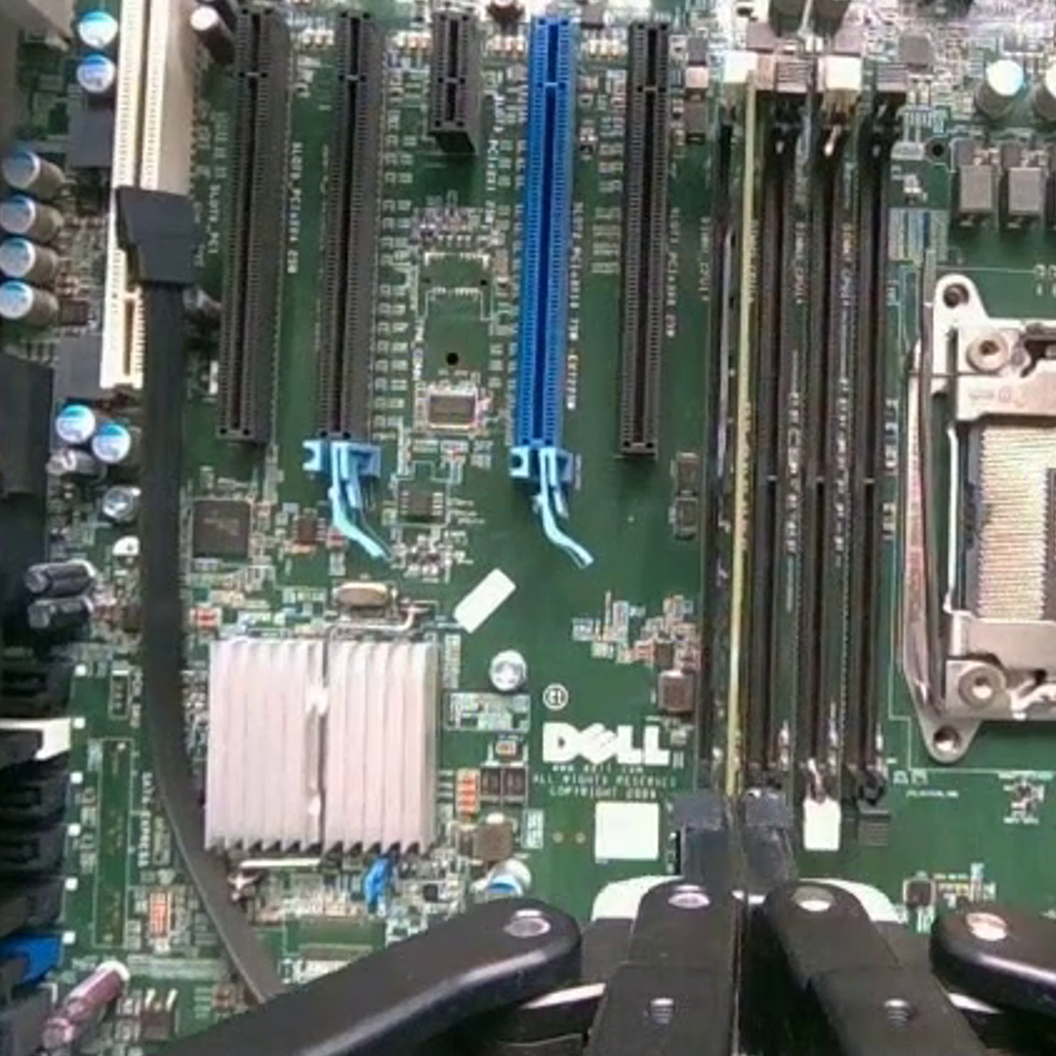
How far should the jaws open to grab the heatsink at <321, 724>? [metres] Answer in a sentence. The heatsink at <321, 724> is approximately 0.045 metres in width.
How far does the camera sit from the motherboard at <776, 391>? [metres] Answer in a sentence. The depth of the motherboard at <776, 391> is 0.209 metres.
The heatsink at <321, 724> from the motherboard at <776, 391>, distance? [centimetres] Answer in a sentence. A string stretched from the heatsink at <321, 724> to the motherboard at <776, 391> would measure 11.6 centimetres.
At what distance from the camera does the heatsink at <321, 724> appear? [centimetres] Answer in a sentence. The heatsink at <321, 724> sits 19.8 centimetres from the camera.
